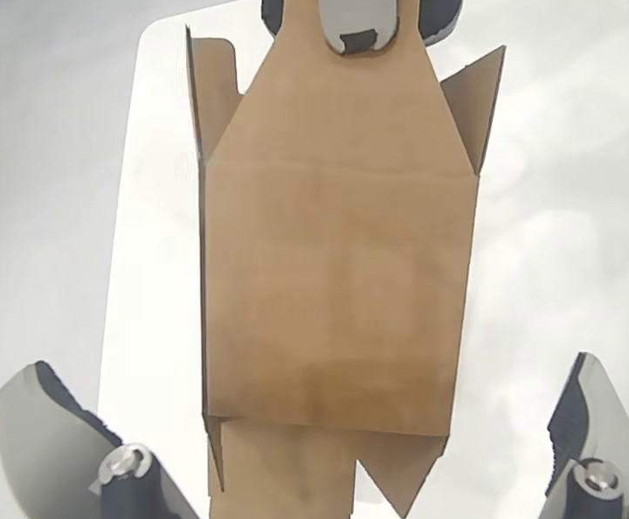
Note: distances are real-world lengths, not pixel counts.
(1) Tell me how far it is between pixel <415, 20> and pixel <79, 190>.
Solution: Best guess: 1554 millimetres.
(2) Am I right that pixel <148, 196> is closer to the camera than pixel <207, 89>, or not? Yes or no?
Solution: No.
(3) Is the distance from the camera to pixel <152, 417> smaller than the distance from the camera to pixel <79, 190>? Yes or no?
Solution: Yes.
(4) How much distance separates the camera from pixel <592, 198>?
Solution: That's 373 millimetres.
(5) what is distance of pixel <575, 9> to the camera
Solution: Roughly 477 millimetres.
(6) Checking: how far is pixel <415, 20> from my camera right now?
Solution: Approximately 125 millimetres.
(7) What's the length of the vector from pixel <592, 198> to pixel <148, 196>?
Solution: 459 millimetres
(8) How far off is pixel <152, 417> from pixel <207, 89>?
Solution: Approximately 335 millimetres.
